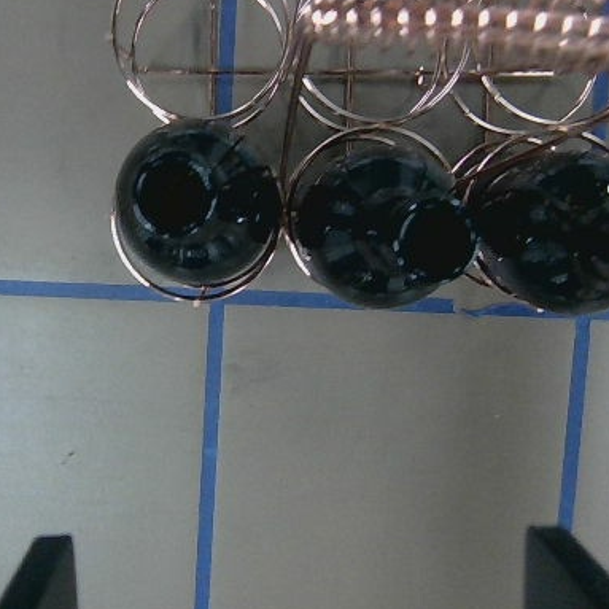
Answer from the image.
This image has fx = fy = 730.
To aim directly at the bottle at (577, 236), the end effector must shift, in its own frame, up.
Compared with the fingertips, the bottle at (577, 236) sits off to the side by 0.124 meters right.
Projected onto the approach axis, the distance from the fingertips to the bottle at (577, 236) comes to 0.143 meters.
